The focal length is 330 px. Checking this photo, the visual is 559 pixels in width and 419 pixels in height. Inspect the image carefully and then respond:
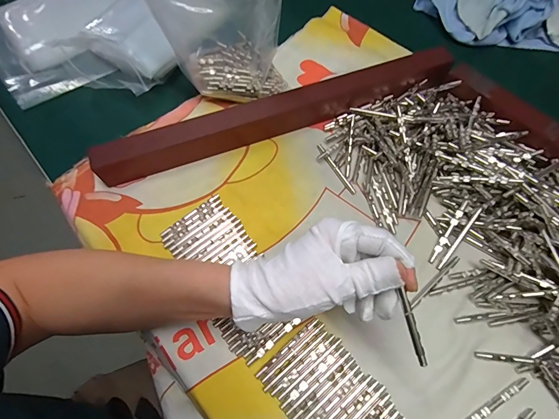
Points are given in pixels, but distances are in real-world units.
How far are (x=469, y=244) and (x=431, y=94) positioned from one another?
0.567ft

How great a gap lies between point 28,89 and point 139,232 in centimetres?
23.7

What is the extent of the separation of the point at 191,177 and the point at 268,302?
184 millimetres

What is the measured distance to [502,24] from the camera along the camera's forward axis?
1.325 feet

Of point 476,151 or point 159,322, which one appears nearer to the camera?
point 159,322

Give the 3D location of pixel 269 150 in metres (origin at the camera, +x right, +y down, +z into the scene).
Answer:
(-0.011, -0.064, 0.358)

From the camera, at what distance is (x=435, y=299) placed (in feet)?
0.961

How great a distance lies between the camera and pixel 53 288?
0.822 feet

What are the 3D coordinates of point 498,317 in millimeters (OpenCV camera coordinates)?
(190, 94, 282)

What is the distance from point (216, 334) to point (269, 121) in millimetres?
218

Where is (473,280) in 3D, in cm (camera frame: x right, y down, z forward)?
(17.6, 6.5, 29.7)

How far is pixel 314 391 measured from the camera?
0.855 feet

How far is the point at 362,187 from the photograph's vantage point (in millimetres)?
339

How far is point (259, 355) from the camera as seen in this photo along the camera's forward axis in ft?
0.894

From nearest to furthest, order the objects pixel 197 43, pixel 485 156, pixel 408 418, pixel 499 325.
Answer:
1. pixel 408 418
2. pixel 499 325
3. pixel 485 156
4. pixel 197 43

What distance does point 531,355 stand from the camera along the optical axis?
270mm

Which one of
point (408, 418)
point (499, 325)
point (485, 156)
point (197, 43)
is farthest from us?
point (197, 43)

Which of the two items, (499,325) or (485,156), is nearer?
(499,325)

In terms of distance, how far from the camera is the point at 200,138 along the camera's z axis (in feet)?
1.080

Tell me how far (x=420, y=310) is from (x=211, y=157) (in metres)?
0.257

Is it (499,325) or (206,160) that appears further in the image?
(206,160)

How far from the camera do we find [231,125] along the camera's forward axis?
13.02 inches

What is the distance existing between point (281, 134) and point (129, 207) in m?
0.180
